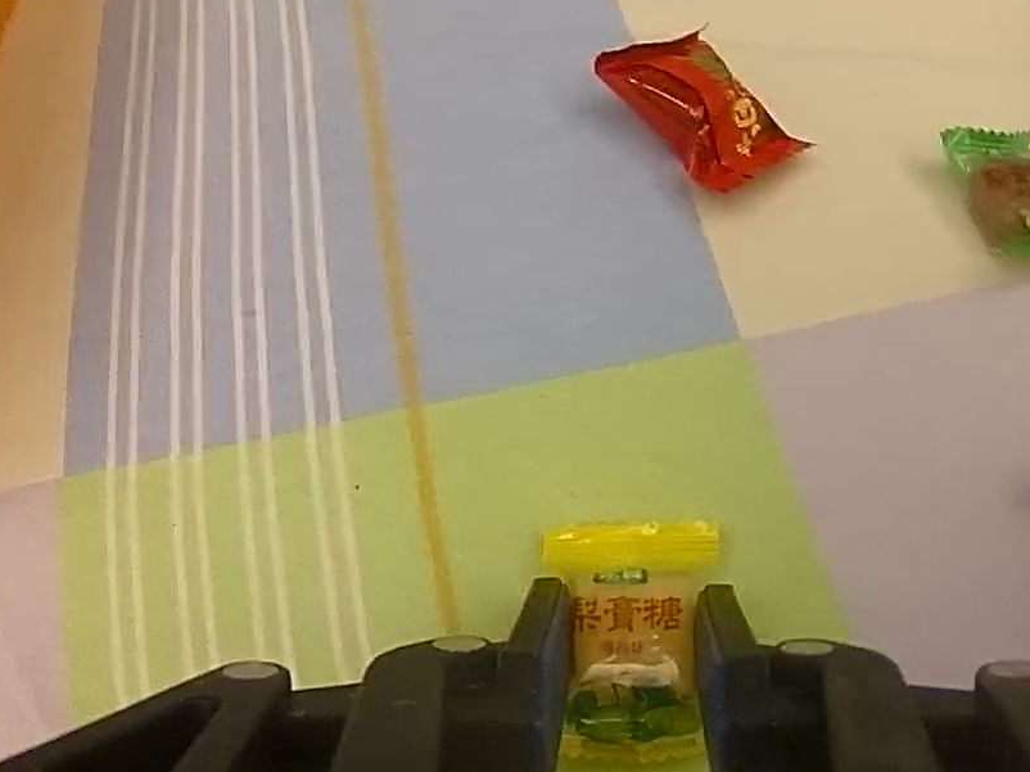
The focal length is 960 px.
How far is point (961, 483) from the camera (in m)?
0.199
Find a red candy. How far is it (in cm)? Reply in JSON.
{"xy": [680, 89], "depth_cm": 21.9}
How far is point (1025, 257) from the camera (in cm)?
23.2
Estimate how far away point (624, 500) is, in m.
0.188
